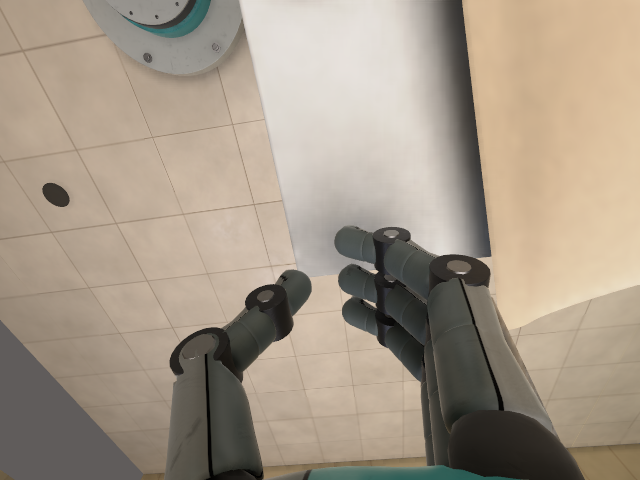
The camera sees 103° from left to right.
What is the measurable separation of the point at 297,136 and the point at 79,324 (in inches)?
71.71

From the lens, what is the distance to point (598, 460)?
1765 millimetres

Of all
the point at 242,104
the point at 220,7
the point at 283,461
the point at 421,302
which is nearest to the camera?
the point at 421,302

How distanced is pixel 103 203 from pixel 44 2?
0.628 metres

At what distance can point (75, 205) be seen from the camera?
1050 mm

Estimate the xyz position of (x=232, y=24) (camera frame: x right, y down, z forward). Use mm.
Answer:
(-255, -628, 747)

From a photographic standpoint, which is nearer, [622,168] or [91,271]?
[622,168]

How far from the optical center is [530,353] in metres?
1.415

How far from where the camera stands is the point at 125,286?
123.2cm

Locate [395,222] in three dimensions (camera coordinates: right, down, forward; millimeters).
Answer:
(40, -9, 135)

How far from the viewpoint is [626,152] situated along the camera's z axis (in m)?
0.090

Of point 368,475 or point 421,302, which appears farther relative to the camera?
point 421,302

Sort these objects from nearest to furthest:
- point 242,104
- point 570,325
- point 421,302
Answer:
1. point 421,302
2. point 242,104
3. point 570,325

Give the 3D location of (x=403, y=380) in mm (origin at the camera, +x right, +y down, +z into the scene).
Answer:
(497, 836, 1527)

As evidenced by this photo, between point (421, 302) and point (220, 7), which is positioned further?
point (220, 7)

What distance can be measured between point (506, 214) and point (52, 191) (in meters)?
1.473

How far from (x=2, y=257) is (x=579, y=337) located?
2856 mm

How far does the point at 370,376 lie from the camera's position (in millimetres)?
1513

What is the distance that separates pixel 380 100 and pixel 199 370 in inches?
4.70

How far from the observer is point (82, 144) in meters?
0.943

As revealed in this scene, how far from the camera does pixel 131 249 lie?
1.140 meters

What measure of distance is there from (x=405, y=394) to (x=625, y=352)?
1.208 m

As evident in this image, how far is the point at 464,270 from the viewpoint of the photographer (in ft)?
0.221
